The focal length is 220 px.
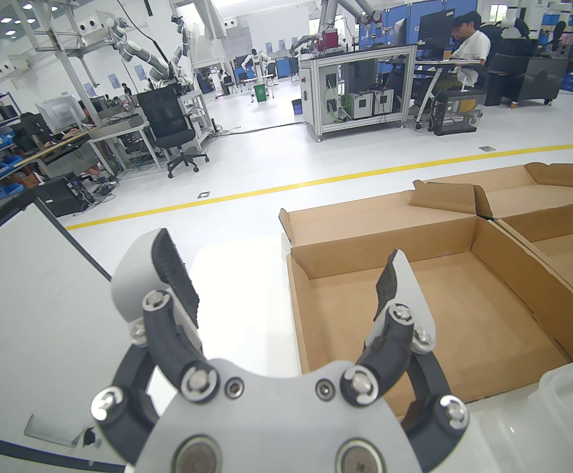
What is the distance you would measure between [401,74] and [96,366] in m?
3.97

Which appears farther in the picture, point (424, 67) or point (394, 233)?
point (424, 67)

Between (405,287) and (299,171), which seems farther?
(299,171)

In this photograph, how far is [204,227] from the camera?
1.89m

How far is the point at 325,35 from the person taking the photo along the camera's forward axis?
100.12 inches

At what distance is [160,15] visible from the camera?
321.2 cm

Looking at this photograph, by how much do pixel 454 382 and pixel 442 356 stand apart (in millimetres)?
30

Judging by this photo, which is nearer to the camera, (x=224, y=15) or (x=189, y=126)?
(x=189, y=126)

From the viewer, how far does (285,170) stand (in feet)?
8.03

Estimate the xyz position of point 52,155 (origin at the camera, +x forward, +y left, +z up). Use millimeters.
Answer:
(2708, 3132, 1169)

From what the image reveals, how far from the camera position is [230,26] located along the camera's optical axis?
5.04 meters

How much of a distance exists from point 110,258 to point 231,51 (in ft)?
20.58

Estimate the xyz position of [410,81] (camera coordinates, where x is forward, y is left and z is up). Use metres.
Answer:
(2.609, -1.687, 2.036)

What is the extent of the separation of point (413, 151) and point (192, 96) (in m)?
3.25

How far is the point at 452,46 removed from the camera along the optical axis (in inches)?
90.37

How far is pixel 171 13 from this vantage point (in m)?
3.27

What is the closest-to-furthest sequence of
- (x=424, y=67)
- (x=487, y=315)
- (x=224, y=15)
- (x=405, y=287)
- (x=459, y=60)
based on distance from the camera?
1. (x=405, y=287)
2. (x=487, y=315)
3. (x=459, y=60)
4. (x=424, y=67)
5. (x=224, y=15)

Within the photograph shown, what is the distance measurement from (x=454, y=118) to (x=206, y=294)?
343.5cm

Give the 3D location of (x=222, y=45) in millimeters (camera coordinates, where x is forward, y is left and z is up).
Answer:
(5384, 1501, 5151)

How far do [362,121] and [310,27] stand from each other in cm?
348.2

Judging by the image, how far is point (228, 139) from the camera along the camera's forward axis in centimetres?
375.0

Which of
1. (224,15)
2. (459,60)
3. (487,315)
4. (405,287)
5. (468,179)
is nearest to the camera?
(405,287)

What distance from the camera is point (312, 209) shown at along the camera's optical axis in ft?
1.93
